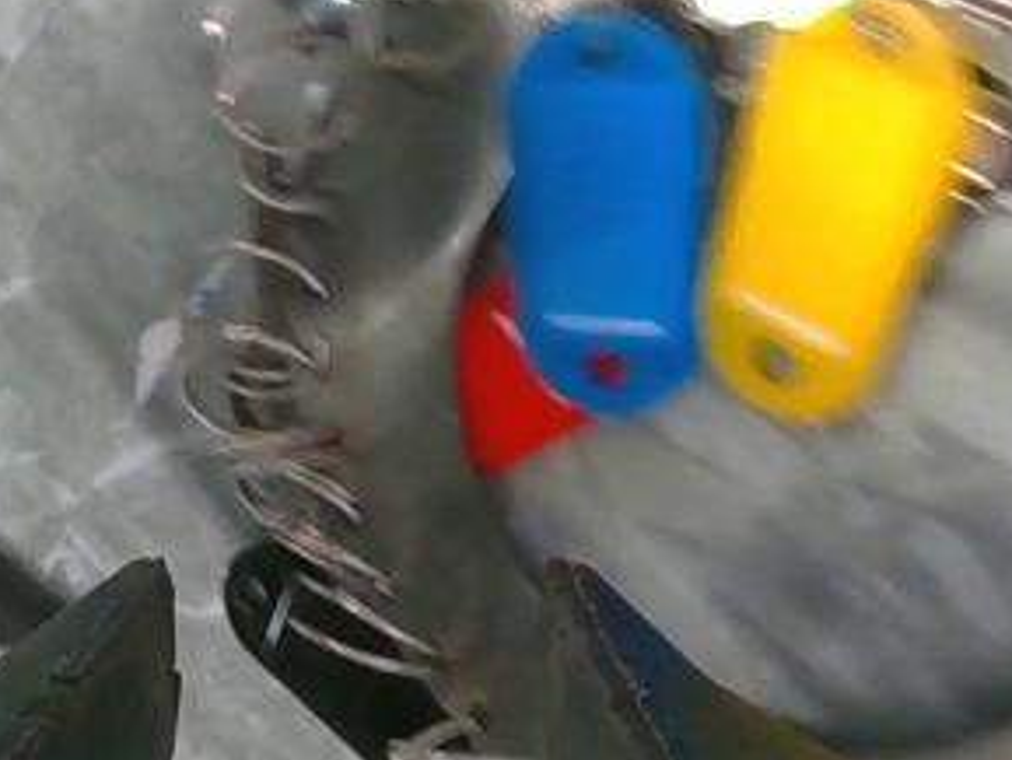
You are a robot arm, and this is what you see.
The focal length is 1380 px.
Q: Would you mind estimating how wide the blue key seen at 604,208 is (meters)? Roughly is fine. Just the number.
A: 0.02
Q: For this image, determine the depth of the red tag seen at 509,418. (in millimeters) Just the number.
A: 181
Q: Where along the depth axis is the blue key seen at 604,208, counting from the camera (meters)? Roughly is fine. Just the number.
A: 0.16
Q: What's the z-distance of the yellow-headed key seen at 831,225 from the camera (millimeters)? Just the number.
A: 144
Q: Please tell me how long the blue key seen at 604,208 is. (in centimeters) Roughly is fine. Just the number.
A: 5
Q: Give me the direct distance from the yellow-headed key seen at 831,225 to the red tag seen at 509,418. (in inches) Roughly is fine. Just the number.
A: 2
